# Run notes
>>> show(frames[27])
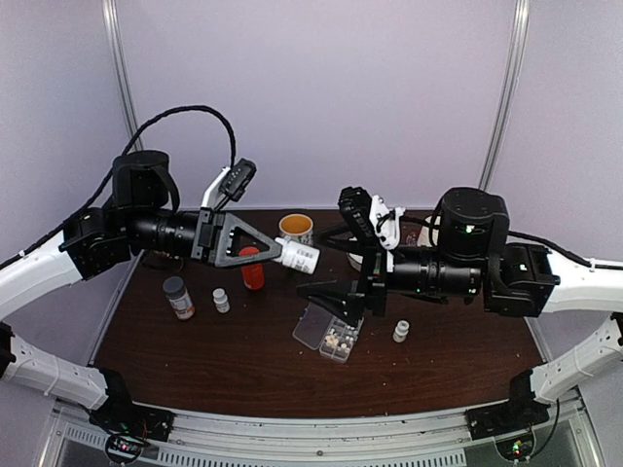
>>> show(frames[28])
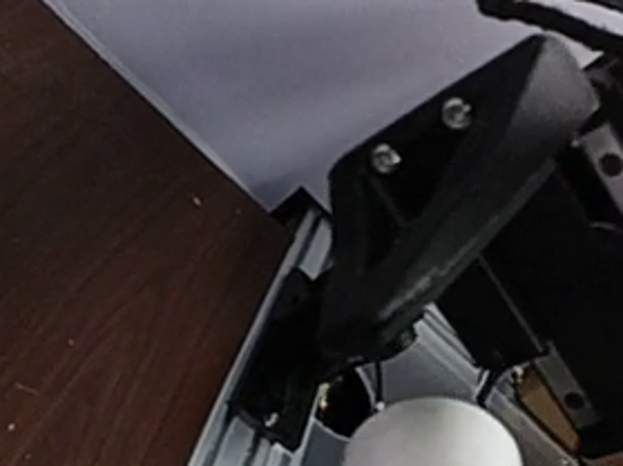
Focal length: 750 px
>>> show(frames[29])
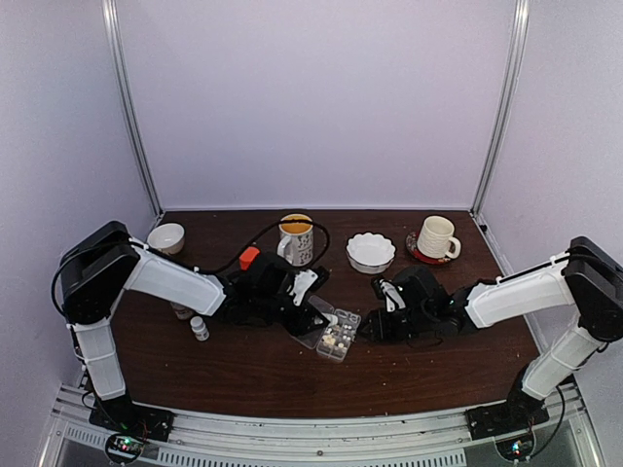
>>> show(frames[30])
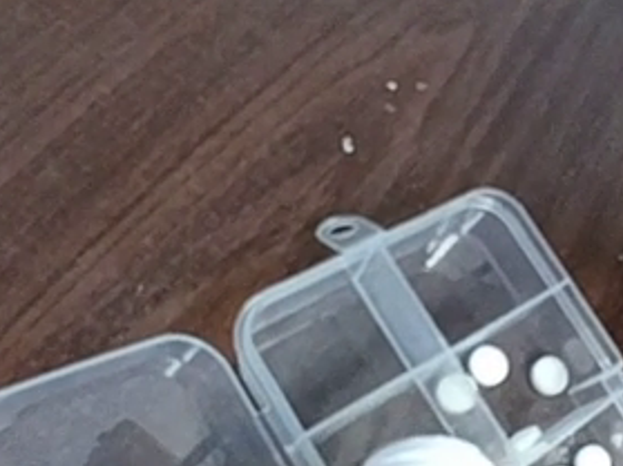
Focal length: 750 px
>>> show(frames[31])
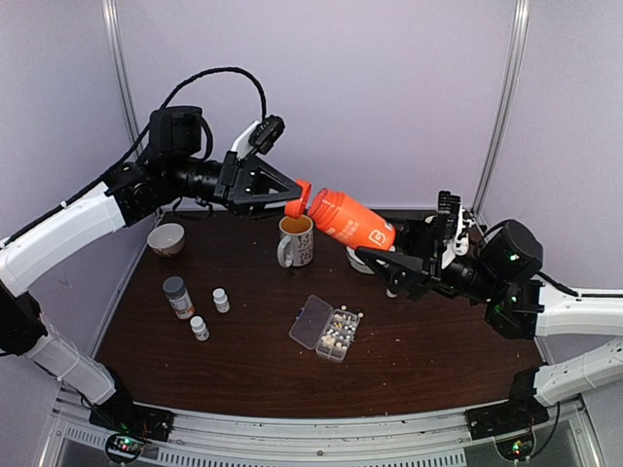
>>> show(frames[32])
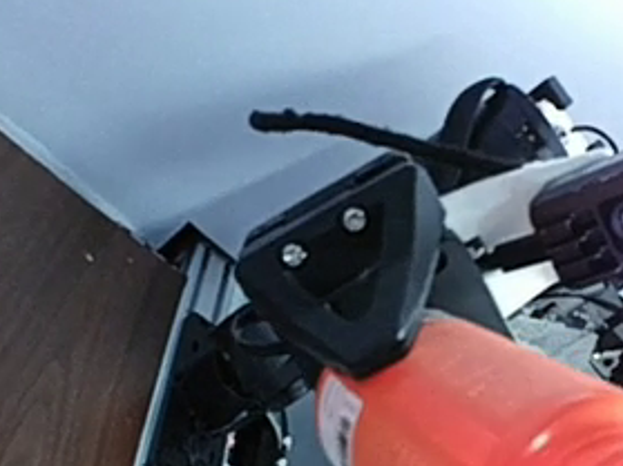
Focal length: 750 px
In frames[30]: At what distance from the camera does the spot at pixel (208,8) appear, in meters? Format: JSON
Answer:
{"estimate_m": 0.181}
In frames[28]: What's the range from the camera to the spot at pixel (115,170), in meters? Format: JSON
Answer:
{"estimate_m": 0.658}
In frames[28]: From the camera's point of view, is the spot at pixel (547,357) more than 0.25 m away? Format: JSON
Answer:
{"estimate": false}
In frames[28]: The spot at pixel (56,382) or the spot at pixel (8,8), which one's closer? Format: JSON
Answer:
{"estimate": "spot at pixel (56,382)"}
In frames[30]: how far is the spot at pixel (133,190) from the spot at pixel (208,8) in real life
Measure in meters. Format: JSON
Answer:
{"estimate_m": 0.054}
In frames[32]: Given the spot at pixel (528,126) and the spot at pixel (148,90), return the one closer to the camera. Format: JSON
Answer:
{"estimate": "spot at pixel (528,126)"}
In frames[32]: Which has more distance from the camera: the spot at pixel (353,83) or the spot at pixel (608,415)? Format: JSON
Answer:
{"estimate": "spot at pixel (353,83)"}
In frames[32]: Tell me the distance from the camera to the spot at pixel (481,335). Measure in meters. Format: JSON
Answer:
{"estimate_m": 0.165}
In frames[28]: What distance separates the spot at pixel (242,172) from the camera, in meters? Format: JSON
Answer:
{"estimate_m": 0.837}
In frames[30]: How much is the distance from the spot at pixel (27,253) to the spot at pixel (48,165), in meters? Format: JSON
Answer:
{"estimate_m": 0.020}
